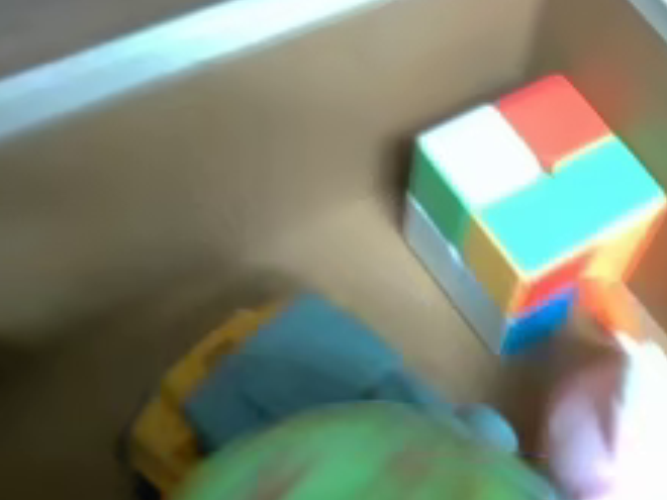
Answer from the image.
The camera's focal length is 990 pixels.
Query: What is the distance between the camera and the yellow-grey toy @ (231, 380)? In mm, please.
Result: 214
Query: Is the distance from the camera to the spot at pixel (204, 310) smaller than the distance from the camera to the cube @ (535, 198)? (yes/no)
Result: no
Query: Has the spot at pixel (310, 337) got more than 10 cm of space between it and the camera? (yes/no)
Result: yes
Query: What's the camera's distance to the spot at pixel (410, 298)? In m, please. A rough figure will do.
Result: 0.30
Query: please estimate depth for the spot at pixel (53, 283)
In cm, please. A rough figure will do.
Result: 26
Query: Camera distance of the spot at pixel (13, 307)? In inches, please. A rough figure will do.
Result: 10
